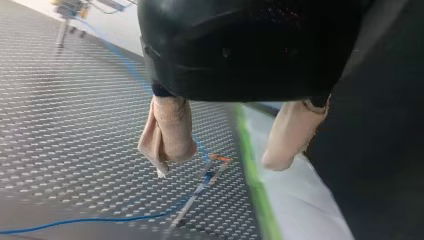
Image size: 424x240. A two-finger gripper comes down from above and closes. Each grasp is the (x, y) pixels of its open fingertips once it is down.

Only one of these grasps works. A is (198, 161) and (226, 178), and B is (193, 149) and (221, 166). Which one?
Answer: A

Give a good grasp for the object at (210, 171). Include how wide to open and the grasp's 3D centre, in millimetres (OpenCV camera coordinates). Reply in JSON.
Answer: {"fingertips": [[198, 164], [224, 181]], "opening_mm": 53, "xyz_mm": [-7, 72, 505]}

